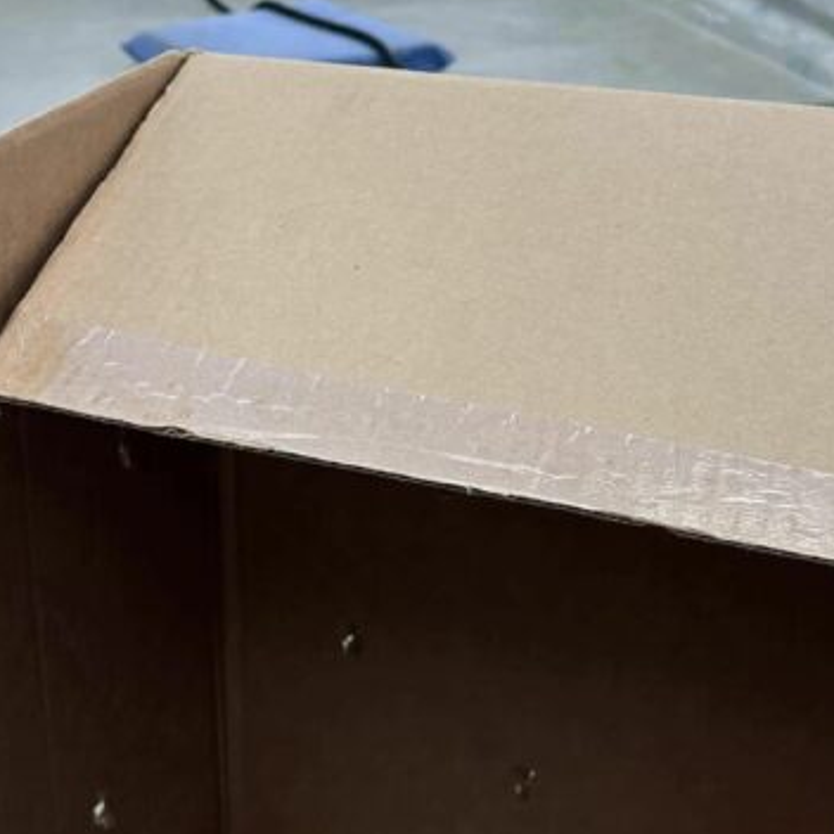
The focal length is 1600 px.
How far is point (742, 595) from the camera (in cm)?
113.2
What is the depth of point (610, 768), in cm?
118.9
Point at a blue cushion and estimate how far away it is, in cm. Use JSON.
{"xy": [290, 39], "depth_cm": 191.6}
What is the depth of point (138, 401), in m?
0.991
